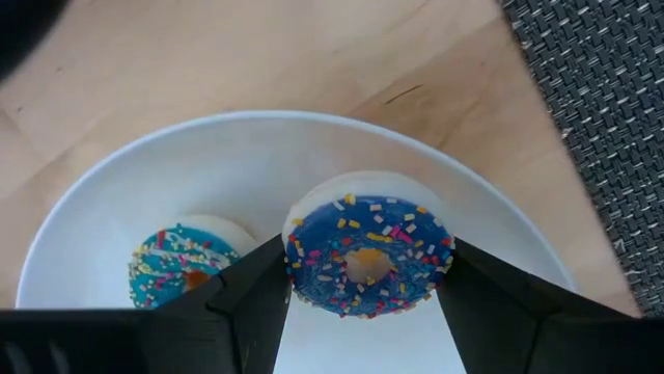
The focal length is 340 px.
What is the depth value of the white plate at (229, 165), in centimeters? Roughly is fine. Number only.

9

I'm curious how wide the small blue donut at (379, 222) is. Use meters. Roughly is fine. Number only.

0.04

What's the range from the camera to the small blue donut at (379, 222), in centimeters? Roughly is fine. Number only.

8

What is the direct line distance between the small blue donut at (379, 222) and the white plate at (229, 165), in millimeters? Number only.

45

